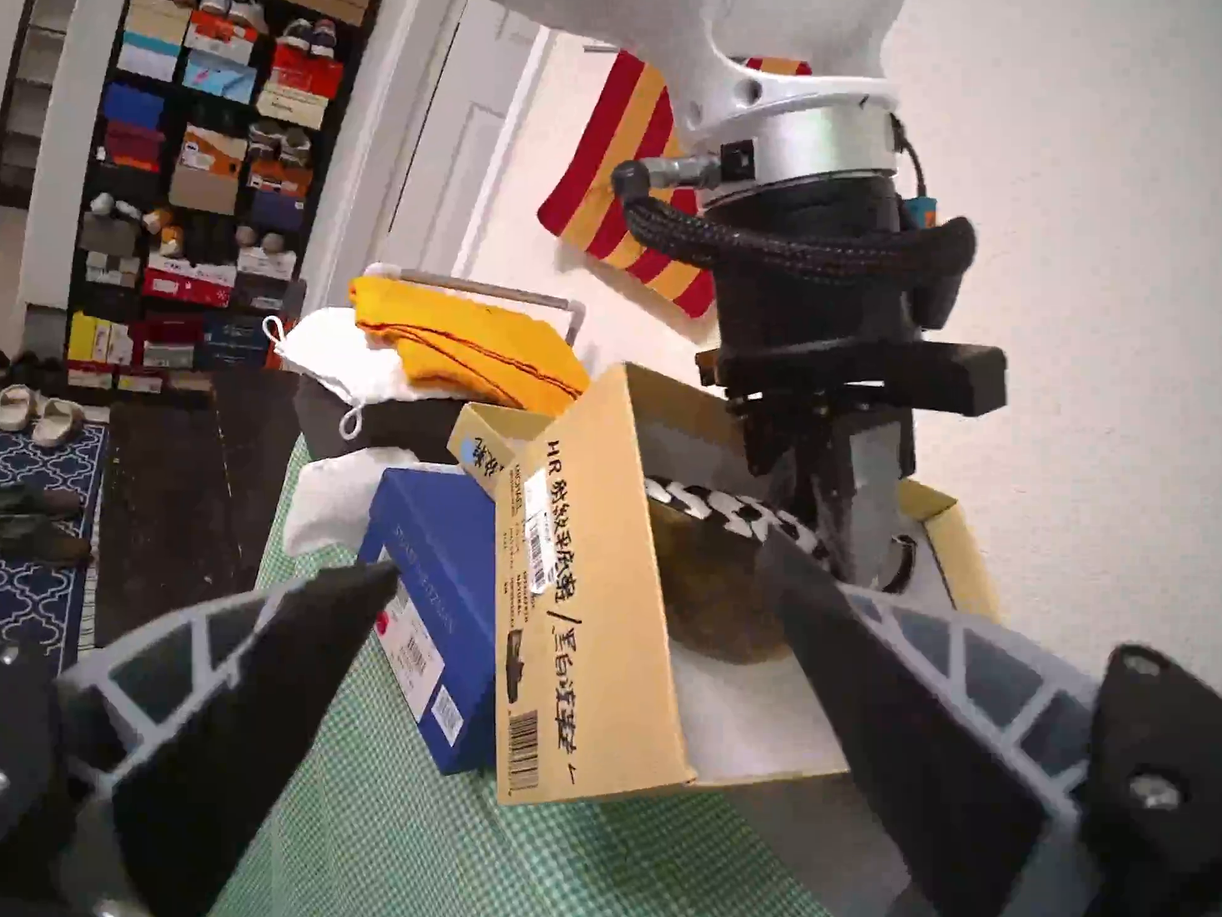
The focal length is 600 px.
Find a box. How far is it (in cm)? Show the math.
Position in the image: (432, 521)
Endpoints: (426, 472), (427, 747)
Apparent size = √((427 - 426)² + (747 - 472)²) = 275 px
Physical size ≈ 16.6 cm
Distance from the camera = focal length × physical size / apparent size = 600 × 16.6 / 275 = 36.2 cm
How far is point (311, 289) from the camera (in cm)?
200.5
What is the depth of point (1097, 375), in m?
0.375
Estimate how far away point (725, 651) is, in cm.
26.4
